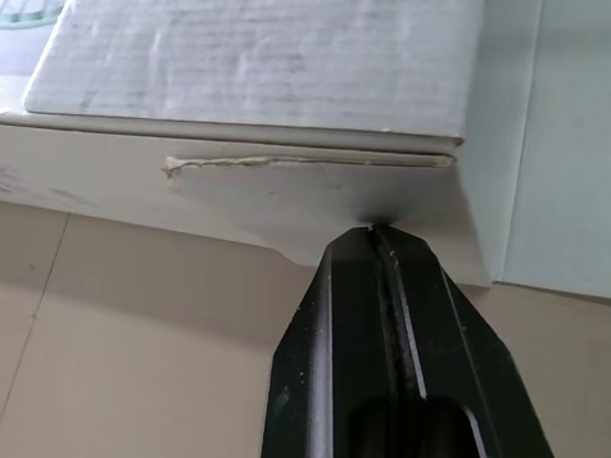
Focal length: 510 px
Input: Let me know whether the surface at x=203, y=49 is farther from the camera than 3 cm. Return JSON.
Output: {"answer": true}
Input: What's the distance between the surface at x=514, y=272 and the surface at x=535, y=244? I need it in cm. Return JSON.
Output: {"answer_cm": 1.0}
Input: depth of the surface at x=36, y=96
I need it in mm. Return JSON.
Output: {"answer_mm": 94}
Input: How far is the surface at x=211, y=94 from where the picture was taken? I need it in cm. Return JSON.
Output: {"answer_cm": 7.7}
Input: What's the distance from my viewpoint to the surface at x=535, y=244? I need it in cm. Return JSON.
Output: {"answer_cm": 13.0}
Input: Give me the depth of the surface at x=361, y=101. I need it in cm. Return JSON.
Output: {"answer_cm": 6.6}
